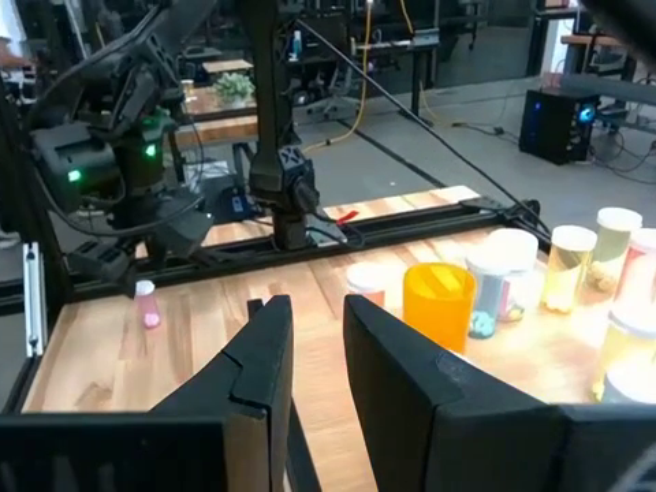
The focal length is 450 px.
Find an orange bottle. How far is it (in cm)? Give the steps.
Pixel: (438, 282)
Edge pixels: (404, 299), (470, 311)
Apparent size = √((470 - 404)² + (311 - 299)²) = 67 px
Physical size ≈ 3.8 cm
Depth = focal length × physical size / apparent size = 450 × 3.8 / 67 = 25.5 cm
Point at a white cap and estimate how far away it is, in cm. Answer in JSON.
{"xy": [619, 219], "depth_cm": 32.3}
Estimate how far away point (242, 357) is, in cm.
7.2
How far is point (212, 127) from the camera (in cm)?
155.6
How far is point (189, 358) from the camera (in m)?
0.535
